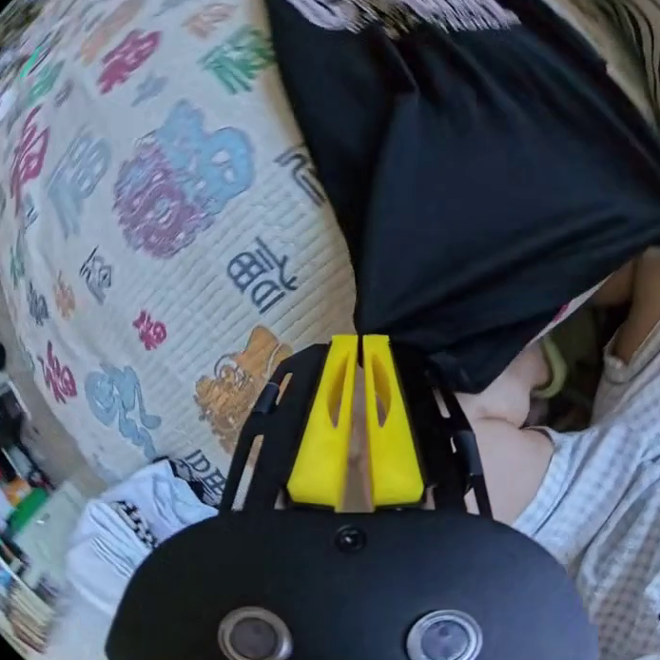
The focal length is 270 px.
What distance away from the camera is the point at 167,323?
1.220 ft

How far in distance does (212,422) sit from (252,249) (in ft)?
0.94

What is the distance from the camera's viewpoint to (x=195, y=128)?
0.29 metres

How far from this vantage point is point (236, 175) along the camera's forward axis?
1.017ft

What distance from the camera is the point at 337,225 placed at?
0.33m

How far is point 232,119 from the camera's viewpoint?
28.7 centimetres

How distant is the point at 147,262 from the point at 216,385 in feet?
0.71

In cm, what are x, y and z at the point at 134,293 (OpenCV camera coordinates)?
(-30.9, -5.6, 35.8)

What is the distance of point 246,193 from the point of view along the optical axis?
317 mm

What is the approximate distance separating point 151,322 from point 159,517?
0.32 m

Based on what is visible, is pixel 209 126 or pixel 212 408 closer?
pixel 209 126

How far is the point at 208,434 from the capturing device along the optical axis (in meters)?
0.42

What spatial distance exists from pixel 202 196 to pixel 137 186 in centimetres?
12.4

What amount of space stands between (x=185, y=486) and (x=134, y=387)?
8.02 inches

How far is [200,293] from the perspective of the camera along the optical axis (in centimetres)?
35.8

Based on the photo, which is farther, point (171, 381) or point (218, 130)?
point (171, 381)

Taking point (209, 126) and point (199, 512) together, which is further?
point (199, 512)

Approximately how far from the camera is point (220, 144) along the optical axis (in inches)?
11.72

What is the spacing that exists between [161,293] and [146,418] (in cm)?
24.5

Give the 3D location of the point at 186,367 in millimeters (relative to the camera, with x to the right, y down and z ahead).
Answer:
(-228, 59, 390)

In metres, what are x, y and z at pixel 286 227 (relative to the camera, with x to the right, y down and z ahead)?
(-0.058, -0.131, 0.329)
